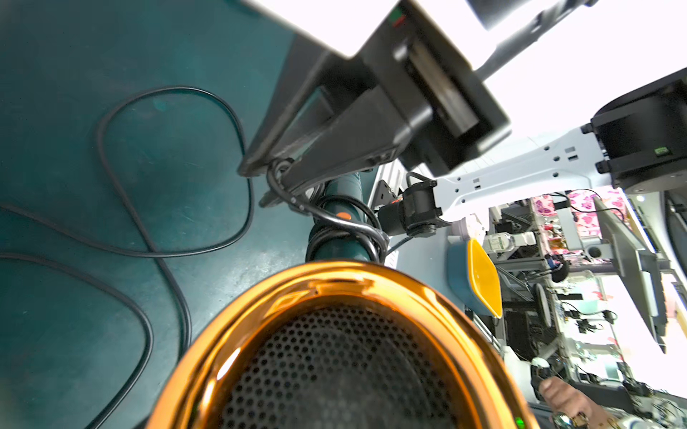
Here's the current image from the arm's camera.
[INFO] Euclidean distance the surface at (151, 257) to the surface at (504, 193): 43.8 cm.
[INFO] extra camera distance the surface at (480, 288) compared to the surface at (504, 193): 38.7 cm.
[INFO] depth gap the surface at (178, 209) vs the surface at (98, 398): 6.9 cm.
[INFO] distance from camera to the surface at (151, 257): 23.2 cm.
[INFO] depth of the surface at (614, 114): 25.7 cm.
